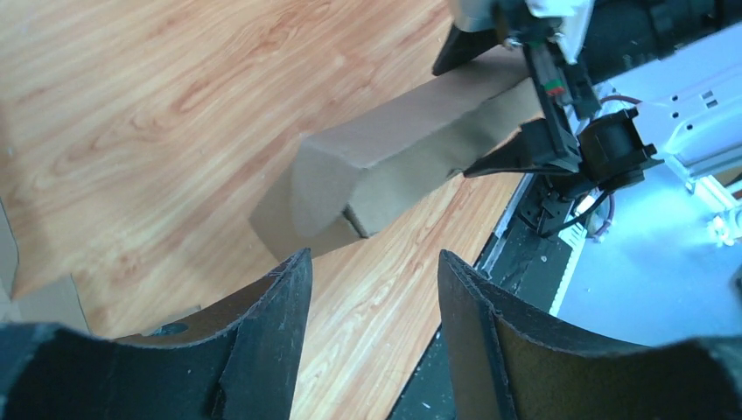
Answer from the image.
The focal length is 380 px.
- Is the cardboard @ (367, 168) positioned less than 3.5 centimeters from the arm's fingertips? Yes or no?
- no
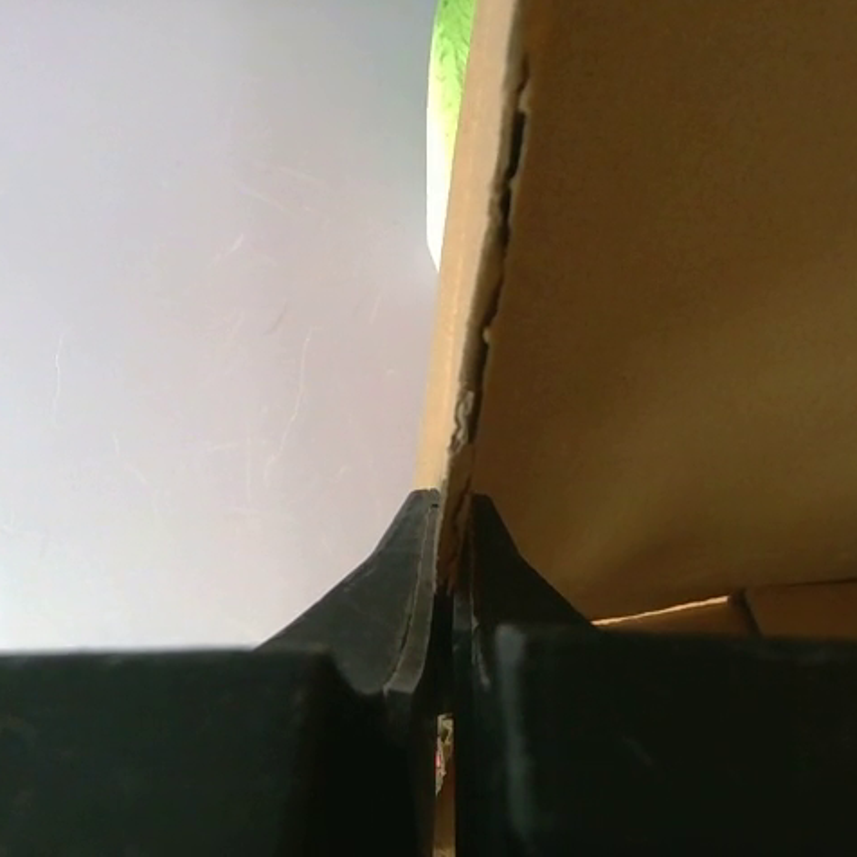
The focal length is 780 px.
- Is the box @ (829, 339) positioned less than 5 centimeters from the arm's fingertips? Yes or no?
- no
